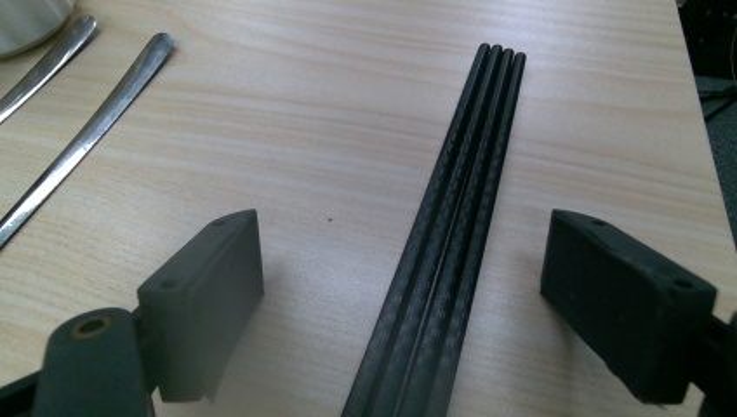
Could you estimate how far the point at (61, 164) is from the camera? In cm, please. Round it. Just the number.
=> 12
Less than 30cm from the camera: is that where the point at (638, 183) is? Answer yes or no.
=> yes
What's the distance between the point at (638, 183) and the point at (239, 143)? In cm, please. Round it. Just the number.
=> 13
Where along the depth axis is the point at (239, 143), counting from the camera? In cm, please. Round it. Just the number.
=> 13
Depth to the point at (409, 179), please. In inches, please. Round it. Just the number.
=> 5
